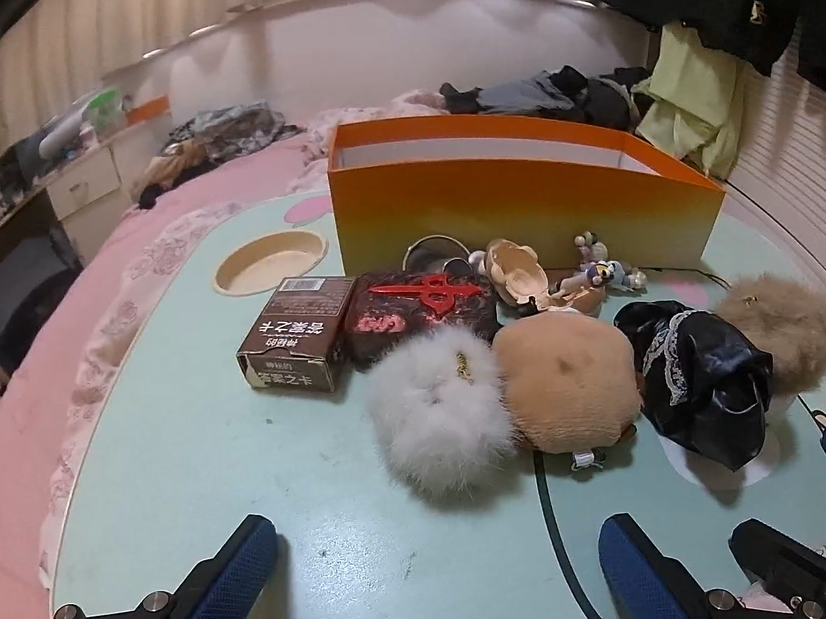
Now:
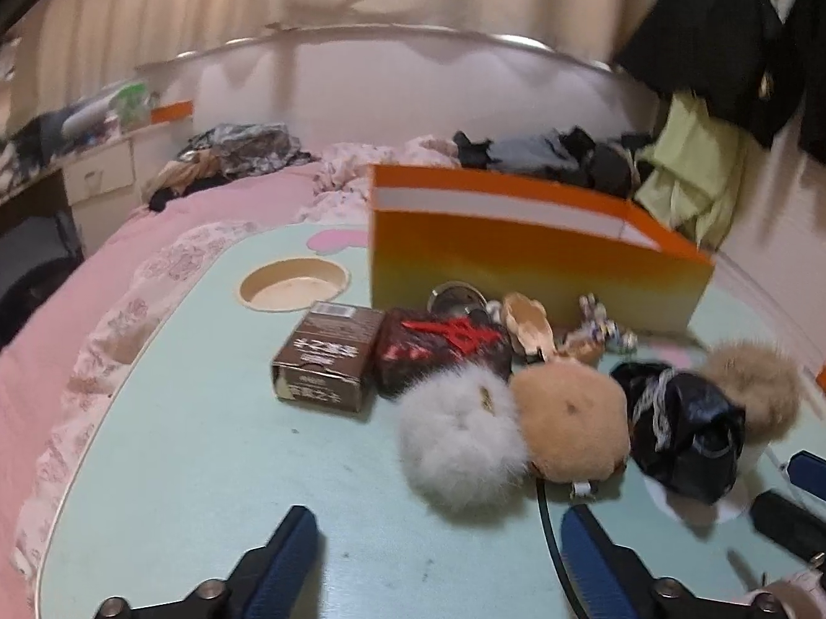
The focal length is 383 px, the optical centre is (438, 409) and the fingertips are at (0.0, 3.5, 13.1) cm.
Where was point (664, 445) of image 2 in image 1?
[680, 400]
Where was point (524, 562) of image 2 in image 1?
[520, 549]
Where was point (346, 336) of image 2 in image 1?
[313, 312]
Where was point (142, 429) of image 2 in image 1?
[128, 436]
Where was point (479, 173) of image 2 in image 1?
[457, 117]
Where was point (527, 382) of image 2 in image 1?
[513, 340]
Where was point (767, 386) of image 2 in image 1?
[795, 327]
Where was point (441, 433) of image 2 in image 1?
[412, 411]
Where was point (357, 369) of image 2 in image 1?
[323, 347]
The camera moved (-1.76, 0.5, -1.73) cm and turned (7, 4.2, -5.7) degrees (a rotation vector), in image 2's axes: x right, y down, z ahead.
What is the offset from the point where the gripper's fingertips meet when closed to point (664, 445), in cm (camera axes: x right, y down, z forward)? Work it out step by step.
Same point in image 1: (680, 400)
Lens distortion: too large to triangulate
Depth ≈ 14.1 cm
Right of the camera ≈ 9.5 cm
Down from the camera ≈ 1.5 cm
Offset = (right, down, depth) - fingertips = (9.5, 1.5, 14.1) - (0.0, 3.5, 13.1) = (9.5, -2.0, 1.0) cm
Between the fingers? no
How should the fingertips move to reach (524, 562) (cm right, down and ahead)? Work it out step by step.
Same point in image 1: (520, 549)
Lens distortion: small
With the camera's turn undone = (520, 549) rotated by (-7, -4.2, 5.7) degrees = (478, 609)
Parallax in y = 609 - 562 = 47 px
Pixels from centre = 609 - 409 = 200 px
Depth = (focal length · move down - pixels from centre · move ahead) / parallax = (383 · 0.5 - 200 · (-1.73)) / 47 = (191.5 - (-346)) / 47 = 537.5 / 47 = 11.4 cm
Right of the camera ≈ 2.7 cm
Down from the camera ≈ 4.9 cm
Offset = (right, down, depth) - fingertips = (2.7, 4.9, 11.4) - (0.0, 3.5, 13.1) = (2.7, 1.4, -1.7) cm
Between the fingers? maybe
